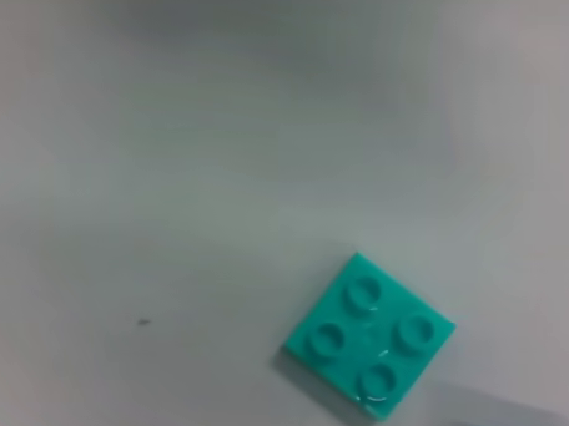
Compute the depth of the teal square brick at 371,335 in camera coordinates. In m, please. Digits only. 0.190
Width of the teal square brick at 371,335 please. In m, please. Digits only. 0.030
